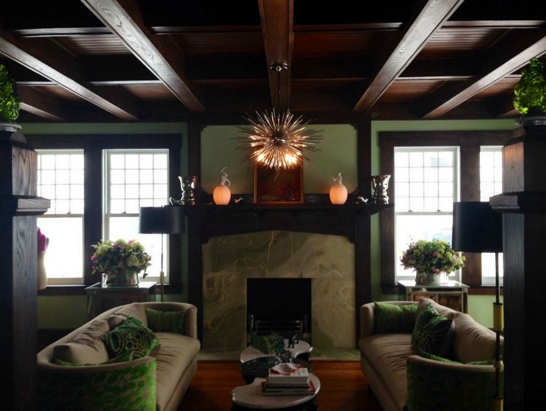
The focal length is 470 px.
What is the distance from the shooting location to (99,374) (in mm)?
2586

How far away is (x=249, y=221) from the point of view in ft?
18.4

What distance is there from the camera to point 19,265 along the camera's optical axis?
146cm

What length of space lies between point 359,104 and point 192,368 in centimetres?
318

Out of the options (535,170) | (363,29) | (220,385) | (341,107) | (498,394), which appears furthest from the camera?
(341,107)

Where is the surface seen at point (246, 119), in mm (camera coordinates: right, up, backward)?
(-325, 1030, -5625)

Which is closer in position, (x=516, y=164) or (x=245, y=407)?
(x=516, y=164)

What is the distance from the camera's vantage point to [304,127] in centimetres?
541

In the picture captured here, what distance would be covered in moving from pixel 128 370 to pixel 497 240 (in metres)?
2.08

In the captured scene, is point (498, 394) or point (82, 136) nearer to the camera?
point (498, 394)

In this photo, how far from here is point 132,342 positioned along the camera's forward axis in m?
3.49

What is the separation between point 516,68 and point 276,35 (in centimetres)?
202

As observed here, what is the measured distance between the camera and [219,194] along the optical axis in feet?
17.7

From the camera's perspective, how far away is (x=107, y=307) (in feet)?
17.6

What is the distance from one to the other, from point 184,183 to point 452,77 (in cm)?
309

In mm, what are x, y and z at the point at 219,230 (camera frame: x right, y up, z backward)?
(-638, -299, -5617)

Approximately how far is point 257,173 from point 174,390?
2.75 meters

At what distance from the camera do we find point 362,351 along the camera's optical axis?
4.36 m

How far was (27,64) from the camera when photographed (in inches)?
132

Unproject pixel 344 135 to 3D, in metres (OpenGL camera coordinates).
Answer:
(0.87, 0.85, -5.66)

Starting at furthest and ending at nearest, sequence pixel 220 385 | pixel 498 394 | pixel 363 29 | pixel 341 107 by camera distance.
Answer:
pixel 341 107 → pixel 220 385 → pixel 363 29 → pixel 498 394

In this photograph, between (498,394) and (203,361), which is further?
(203,361)

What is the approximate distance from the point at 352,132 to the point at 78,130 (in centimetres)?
339
